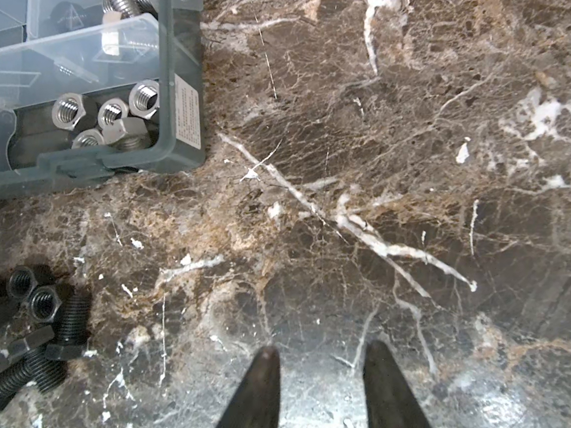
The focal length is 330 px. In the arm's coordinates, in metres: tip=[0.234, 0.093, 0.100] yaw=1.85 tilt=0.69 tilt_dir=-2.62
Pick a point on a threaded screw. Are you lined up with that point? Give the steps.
Threaded screw: at (49, 371)
Where the gripper would land if lowered straight down: (353, 305)
Error right in the picture ≈ -0.177 m
Error up in the picture ≈ -0.037 m
Picture right, in the arm's axes = (cos(yaw), sin(yaw)) = (cos(1.85), sin(1.85)) = (-0.276, 0.961)
Picture up, in the arm's axes = (-sin(yaw), cos(yaw)) = (-0.961, -0.276)
Move = error right · picture right + error up · picture up = -0.177 · (-0.276, 0.961) + (-0.037) · (-0.961, -0.276) = (0.084, -0.160) m
Goal = tip + move = (0.234, 0.093) + (0.084, -0.160) = (0.318, -0.067) m
Length of the move = √(0.084² + (-0.160)²) = 0.181 m
Lined up (within 0.02 m)? 0.181 ≥ 0.02, so no
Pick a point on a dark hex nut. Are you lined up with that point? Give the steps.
Dark hex nut: at (29, 276)
Where the gripper would land if lowered straight down: (353, 305)
Error right in the picture ≈ -0.206 m
Error up in the picture ≈ 0.012 m
Picture right, in the arm's axes = (cos(yaw), sin(yaw)) = (cos(1.85), sin(1.85)) = (-0.276, 0.961)
Picture up, in the arm's axes = (-sin(yaw), cos(yaw)) = (-0.961, -0.276)
Move = error right · picture right + error up · picture up = -0.206 · (-0.276, 0.961) + 0.012 · (-0.961, -0.276) = (0.045, -0.201) m
Goal = tip + move = (0.234, 0.093) + (0.045, -0.201) = (0.279, -0.108) m
Length of the move = √(0.045² + (-0.201)²) = 0.206 m
Lined up (within 0.02 m)? 0.206 ≥ 0.02, so no
